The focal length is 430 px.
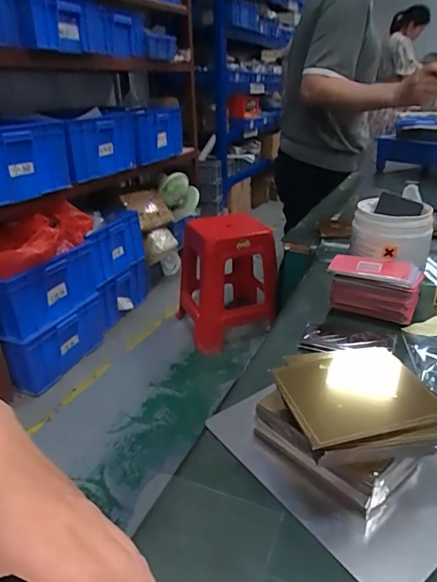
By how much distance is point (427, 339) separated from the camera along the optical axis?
15.74 inches

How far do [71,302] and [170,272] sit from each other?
0.72 m

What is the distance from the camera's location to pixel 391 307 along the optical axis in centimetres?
46.4

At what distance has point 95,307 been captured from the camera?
70.68 inches

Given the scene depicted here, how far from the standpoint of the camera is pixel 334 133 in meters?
1.14

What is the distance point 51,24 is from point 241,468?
146.4 centimetres

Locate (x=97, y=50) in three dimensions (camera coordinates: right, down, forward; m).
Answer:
(-0.450, -0.901, 1.599)

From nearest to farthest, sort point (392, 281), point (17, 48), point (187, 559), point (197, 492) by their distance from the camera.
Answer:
point (187, 559)
point (197, 492)
point (392, 281)
point (17, 48)

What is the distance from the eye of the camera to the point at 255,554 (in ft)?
0.84

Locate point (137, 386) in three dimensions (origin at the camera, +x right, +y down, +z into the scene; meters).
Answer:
(-0.292, 0.344, 1.563)

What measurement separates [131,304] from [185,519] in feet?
5.98

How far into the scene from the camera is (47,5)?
130.7cm

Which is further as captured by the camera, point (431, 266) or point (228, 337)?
point (228, 337)

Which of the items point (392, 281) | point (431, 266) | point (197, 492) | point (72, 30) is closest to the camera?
point (197, 492)

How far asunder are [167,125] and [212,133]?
692mm

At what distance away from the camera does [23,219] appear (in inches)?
58.75

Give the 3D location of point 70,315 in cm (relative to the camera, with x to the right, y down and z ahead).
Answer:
(-56.1, 9.2, 164.8)

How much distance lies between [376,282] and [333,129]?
795 mm

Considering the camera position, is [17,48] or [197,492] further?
[17,48]

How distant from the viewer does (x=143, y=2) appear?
69.94 inches

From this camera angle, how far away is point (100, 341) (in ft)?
6.00

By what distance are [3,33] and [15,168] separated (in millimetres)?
378
